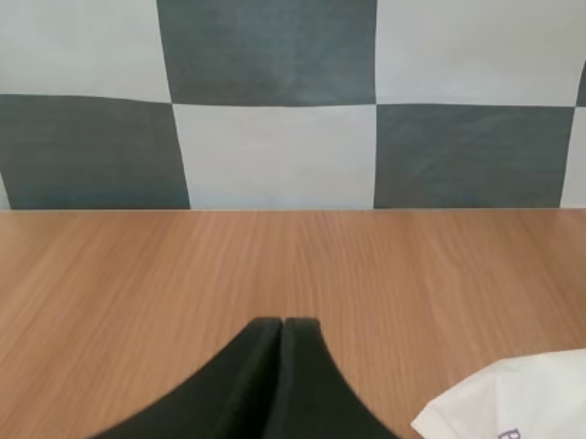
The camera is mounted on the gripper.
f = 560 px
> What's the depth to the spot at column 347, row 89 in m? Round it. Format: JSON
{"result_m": 0.40}
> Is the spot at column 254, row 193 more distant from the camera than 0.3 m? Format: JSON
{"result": true}
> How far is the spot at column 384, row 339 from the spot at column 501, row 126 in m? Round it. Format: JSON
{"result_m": 0.19}
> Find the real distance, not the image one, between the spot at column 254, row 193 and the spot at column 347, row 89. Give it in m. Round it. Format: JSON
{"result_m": 0.11}
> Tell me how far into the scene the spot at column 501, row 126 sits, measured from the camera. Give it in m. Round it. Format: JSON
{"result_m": 0.41}
